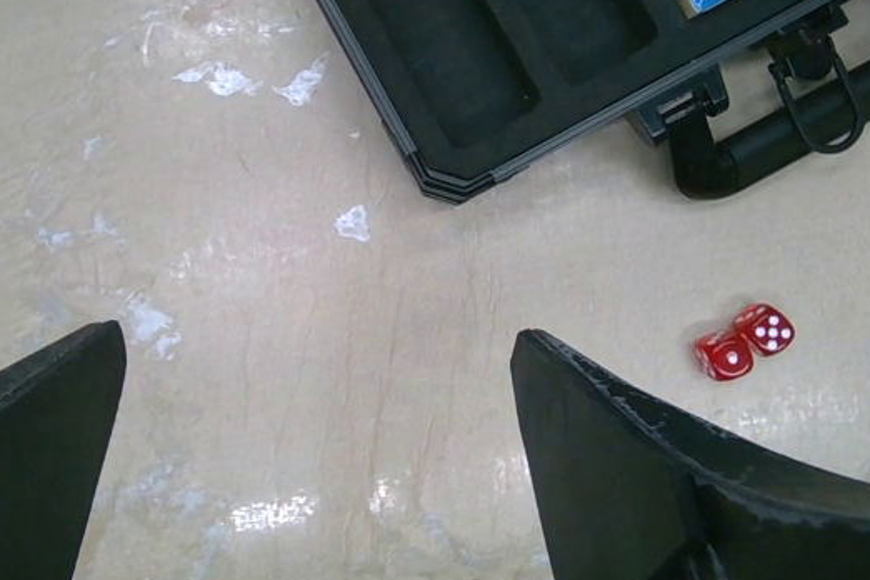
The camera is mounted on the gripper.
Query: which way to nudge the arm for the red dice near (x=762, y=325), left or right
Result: right
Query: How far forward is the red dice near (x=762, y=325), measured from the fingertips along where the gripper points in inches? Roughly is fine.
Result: 4
